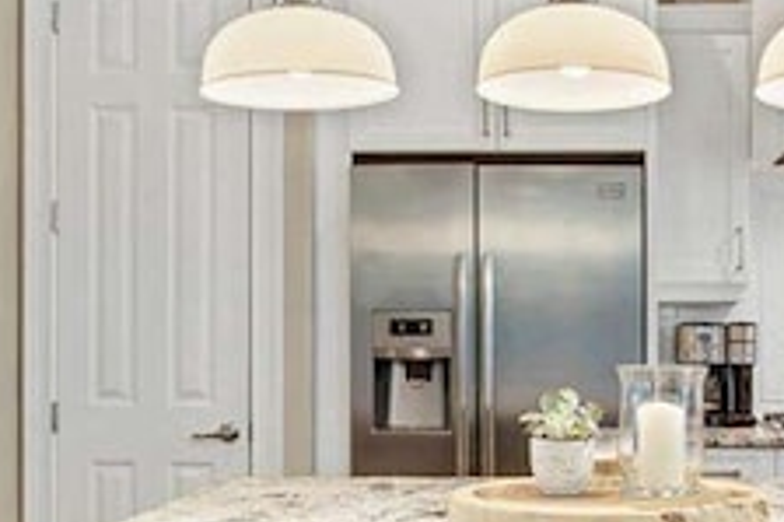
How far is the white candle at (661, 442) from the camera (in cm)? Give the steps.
Opposite edges: (661, 400), (660, 497)
True span: about 16.0 cm
Span in pixels = sqrt((661 - 660)^2 + (497 - 400)^2) = 97 px
Focal length: about 1230 px
Distance from the camera = focal length * true span / span in pixels = 1230 * 16.0 / 97 = 202.9 cm
